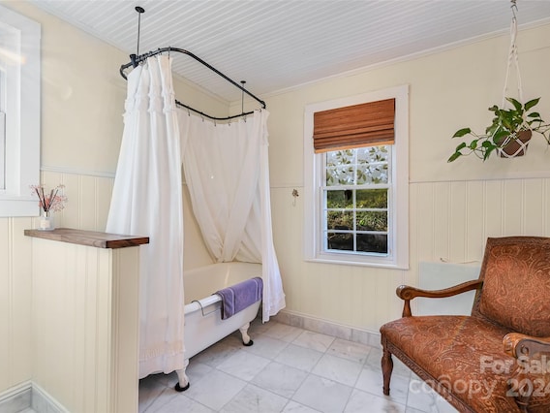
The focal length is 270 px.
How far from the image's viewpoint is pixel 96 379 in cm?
128

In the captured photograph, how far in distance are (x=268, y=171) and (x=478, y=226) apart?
5.90 feet

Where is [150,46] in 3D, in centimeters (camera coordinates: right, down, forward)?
(-100, -129, 215)

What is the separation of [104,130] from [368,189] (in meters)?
2.29

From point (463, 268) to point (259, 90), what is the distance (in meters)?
2.51

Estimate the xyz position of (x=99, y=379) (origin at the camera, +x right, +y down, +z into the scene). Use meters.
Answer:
(-0.84, 0.83, 1.27)

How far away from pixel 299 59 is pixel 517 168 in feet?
6.11

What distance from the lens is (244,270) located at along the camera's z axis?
294 centimetres

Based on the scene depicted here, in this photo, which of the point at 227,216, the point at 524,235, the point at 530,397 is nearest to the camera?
the point at 530,397

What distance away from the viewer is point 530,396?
1.09 meters

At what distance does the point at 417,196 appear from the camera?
2.29 m

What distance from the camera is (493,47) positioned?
2041mm

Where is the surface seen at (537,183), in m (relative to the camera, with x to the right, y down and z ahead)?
(1.83, -0.16, 1.91)

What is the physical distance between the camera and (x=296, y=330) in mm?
2725

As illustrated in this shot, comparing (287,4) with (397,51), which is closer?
(287,4)

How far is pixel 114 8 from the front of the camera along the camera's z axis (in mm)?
1735

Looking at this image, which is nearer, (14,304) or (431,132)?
(14,304)

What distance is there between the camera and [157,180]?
5.41ft

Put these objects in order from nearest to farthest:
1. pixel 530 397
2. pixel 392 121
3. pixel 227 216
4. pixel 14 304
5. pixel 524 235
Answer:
pixel 530 397
pixel 14 304
pixel 524 235
pixel 392 121
pixel 227 216

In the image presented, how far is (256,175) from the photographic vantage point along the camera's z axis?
2.59m

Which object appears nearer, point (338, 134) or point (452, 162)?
point (452, 162)

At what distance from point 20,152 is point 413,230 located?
2.87m

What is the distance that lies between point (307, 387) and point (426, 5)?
2.65 m
